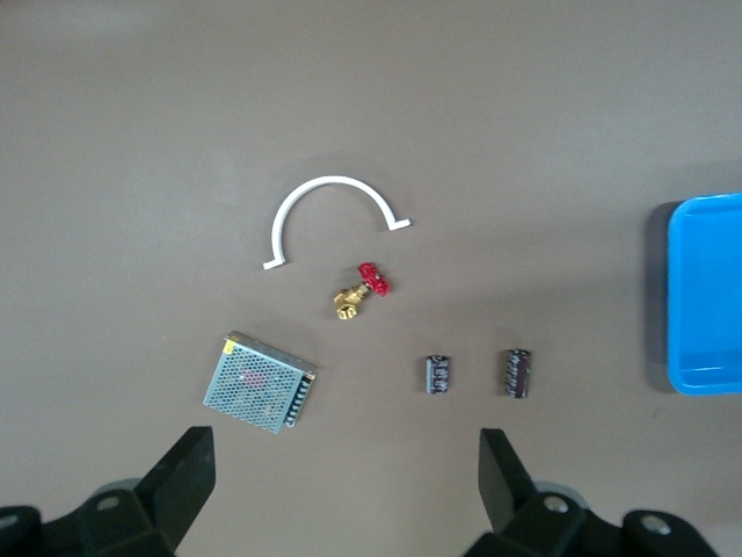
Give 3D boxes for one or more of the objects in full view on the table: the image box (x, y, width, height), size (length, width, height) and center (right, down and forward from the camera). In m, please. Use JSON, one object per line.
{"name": "white curved handle", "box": [263, 176, 149, 93], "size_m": [0.196, 0.092, 0.022], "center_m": [-0.058, -0.085, 0.593]}
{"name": "brass valve", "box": [334, 262, 56, 58], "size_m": [0.077, 0.047, 0.041], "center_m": [-0.018, 0.016, 0.596]}
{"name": "metal power supply", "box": [203, 332, 114, 102], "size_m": [0.126, 0.113, 0.037], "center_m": [-0.150, 0.144, 0.619]}

